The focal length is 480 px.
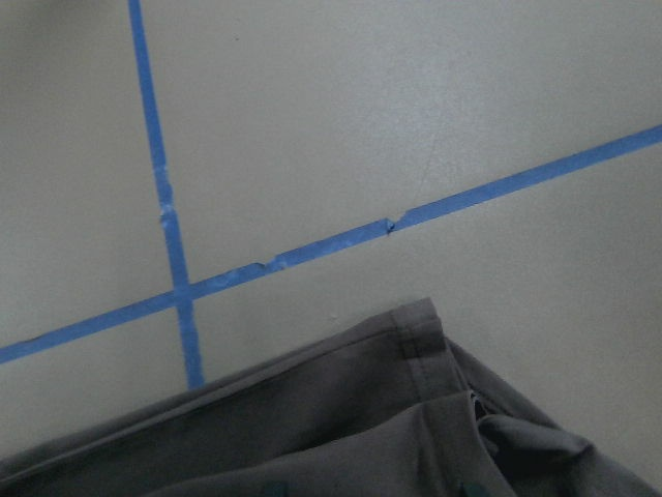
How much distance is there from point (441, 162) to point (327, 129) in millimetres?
76

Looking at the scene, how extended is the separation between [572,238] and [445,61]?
0.472 ft

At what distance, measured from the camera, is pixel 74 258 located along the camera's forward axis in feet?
0.981

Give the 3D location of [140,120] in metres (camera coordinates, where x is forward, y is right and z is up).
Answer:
(0.339, -0.136, 0.089)

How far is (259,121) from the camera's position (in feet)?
1.053

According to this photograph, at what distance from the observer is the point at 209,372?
0.255m

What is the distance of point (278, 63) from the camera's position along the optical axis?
0.340 metres

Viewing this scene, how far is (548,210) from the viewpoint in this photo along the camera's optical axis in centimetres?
26.1

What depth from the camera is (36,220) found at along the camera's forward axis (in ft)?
1.037

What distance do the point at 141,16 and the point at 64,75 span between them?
3.03 inches

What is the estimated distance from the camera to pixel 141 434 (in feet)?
0.800

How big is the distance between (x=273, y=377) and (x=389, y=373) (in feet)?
0.193

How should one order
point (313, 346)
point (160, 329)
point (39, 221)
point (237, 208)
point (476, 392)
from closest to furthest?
point (476, 392)
point (313, 346)
point (160, 329)
point (237, 208)
point (39, 221)

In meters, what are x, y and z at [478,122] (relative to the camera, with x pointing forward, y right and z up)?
(0.292, 0.089, 0.076)

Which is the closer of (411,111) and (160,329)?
(160,329)

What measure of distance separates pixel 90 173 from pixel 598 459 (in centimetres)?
33.5

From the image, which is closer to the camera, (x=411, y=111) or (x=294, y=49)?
(x=411, y=111)

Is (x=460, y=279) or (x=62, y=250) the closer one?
(x=460, y=279)

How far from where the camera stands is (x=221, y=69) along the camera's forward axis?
347mm

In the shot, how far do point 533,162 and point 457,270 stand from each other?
81 millimetres

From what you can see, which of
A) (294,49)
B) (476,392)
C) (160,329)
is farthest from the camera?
(294,49)

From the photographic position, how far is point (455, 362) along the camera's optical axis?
0.761 feet

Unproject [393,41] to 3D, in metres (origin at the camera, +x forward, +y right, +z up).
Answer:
(0.331, 0.042, 0.142)
